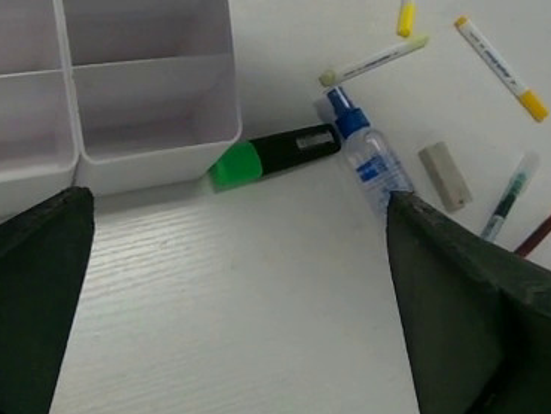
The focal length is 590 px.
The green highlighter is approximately 27 mm in width.
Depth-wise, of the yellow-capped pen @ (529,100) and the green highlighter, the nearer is the green highlighter.
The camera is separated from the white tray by 366 mm.
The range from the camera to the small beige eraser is 472 mm.
